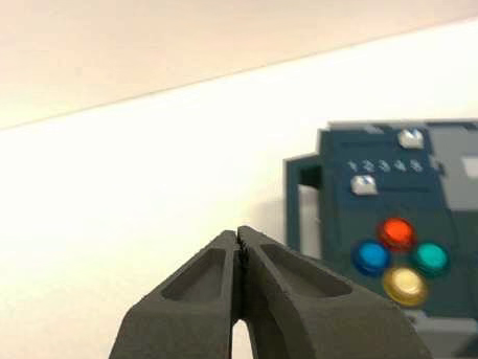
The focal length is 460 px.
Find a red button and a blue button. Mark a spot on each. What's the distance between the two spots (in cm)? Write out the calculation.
Red button: at (394, 230), depth ~ 39.1 cm
Blue button: at (369, 253), depth ~ 38.1 cm
Offset across the image ~ 3.1 cm
Depth offset = 39.1 - 38.1 = 1.0 cm
Total distance = sqrt(offset across the image**2 + depth offset**2) = sqrt(3.1**2 + 1.0**2) = 3.3 cm
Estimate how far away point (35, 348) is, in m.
0.462
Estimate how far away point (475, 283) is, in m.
0.364
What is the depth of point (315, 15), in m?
0.625
